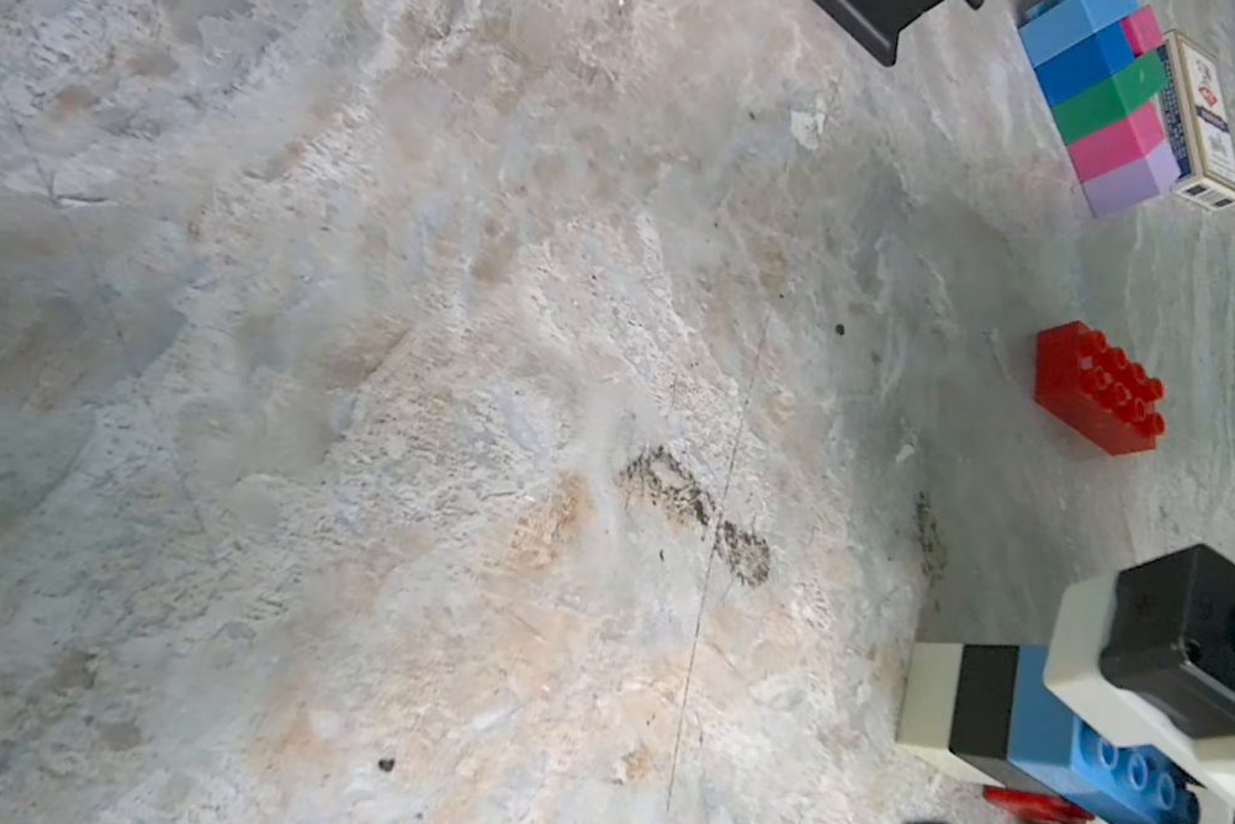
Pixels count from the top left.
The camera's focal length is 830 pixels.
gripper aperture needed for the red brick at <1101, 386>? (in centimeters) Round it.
4 cm

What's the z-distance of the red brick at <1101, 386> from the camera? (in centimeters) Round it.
35 cm

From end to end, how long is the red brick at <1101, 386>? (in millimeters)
71 mm

